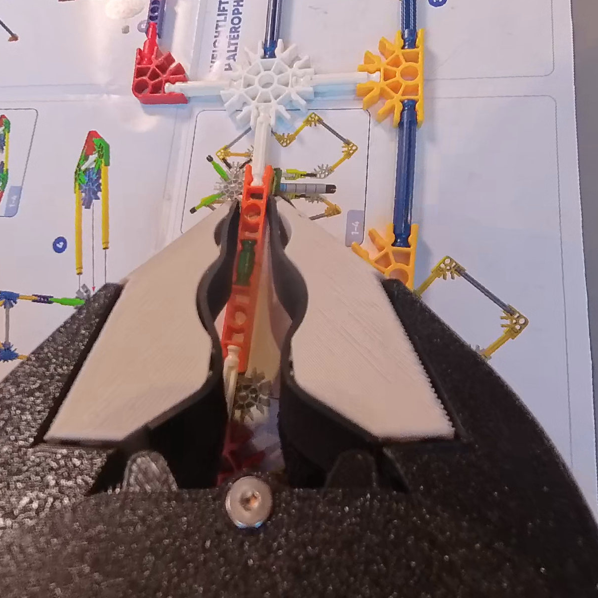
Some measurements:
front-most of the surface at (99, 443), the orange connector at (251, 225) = The surface at (99, 443).
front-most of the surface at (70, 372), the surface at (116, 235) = The surface at (70, 372).
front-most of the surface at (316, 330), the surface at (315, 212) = The surface at (316, 330).
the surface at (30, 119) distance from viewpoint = 164 millimetres.
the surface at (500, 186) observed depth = 143 millimetres.
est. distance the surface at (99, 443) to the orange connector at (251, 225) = 94 millimetres.
